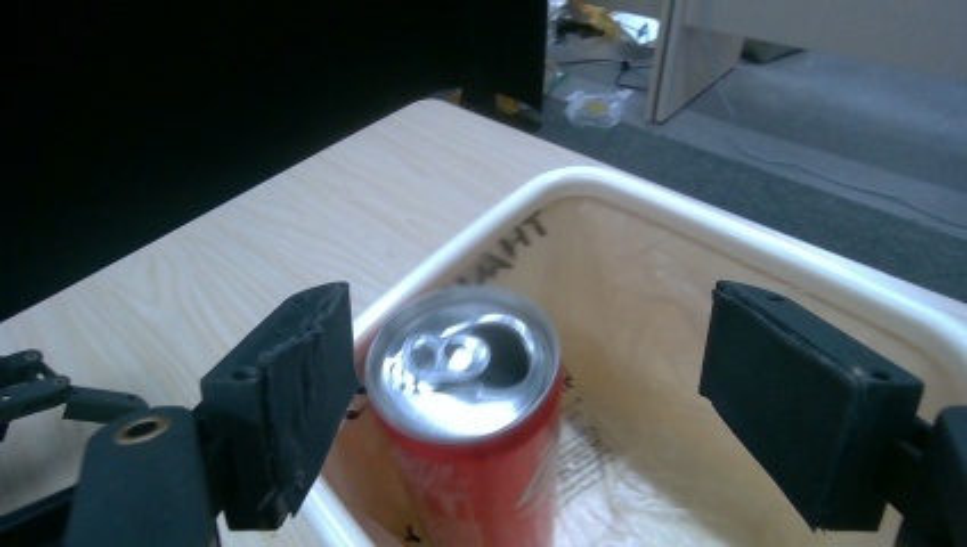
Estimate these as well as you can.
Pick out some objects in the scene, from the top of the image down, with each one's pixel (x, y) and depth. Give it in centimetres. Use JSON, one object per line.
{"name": "clear plastic bag", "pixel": [584, 108], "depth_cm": 175.7}
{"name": "white plastic bin", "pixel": [626, 270], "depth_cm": 21.3}
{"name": "red soda can", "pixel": [464, 384], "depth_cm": 13.1}

